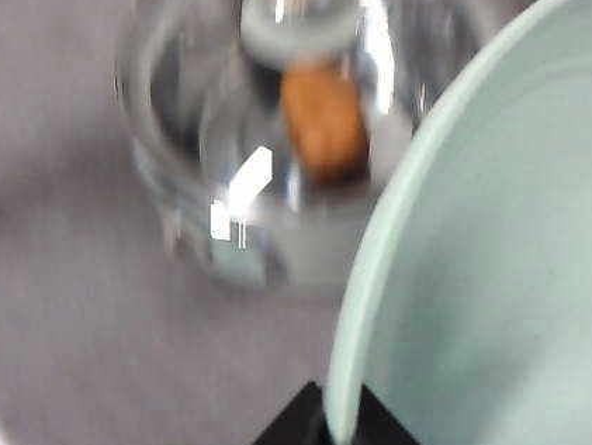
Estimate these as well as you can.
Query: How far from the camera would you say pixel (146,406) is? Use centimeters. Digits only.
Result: 43.6
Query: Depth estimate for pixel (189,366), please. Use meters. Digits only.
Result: 0.445
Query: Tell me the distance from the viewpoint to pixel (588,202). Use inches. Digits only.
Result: 6.4
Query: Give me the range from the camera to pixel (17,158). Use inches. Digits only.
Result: 21.9
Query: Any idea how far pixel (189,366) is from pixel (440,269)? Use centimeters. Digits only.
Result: 33.4
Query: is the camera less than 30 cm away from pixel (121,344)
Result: no
